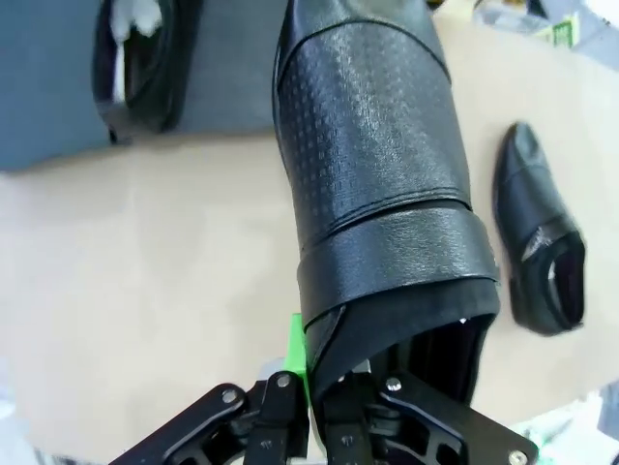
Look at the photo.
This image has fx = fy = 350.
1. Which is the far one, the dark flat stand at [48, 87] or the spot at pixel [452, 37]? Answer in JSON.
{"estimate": "spot at pixel [452, 37]"}
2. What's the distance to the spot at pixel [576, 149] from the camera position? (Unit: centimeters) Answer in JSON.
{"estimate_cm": 43.4}
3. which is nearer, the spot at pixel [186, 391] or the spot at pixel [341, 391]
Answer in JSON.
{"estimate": "spot at pixel [341, 391]"}
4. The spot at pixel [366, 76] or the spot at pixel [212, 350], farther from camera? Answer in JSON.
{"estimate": "spot at pixel [212, 350]"}
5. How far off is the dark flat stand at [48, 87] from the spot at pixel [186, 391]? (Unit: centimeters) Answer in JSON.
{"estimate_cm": 38.0}
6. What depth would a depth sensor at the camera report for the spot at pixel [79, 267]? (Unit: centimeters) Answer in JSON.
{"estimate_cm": 35.6}
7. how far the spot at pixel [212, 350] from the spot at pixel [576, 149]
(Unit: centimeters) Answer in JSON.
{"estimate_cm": 59.7}
